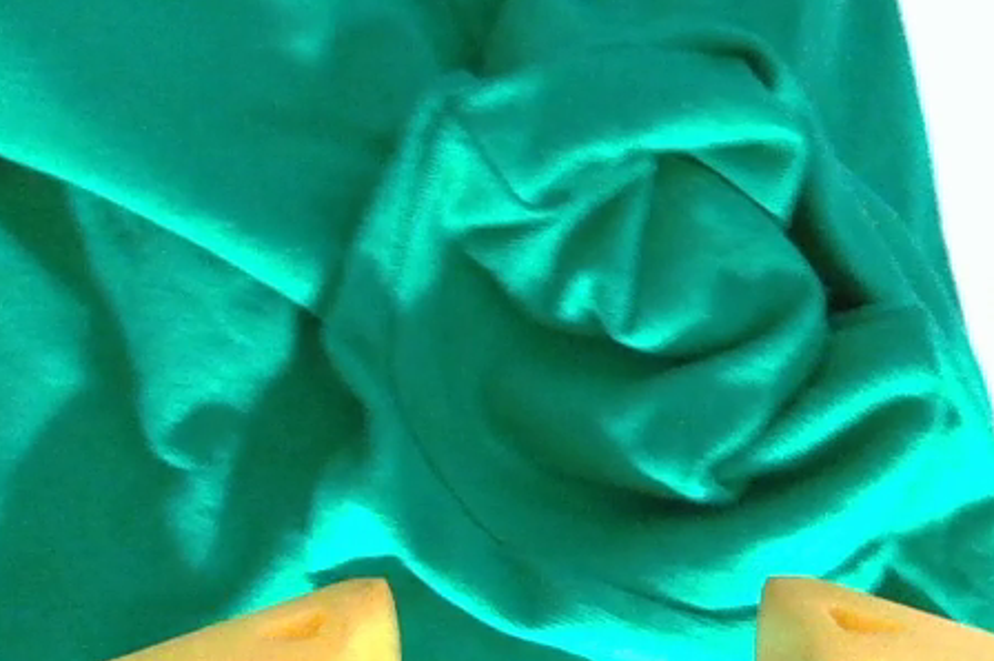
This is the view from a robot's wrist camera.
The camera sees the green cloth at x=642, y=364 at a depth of 15.3 cm.
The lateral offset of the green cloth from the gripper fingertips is 1.2 cm to the right.
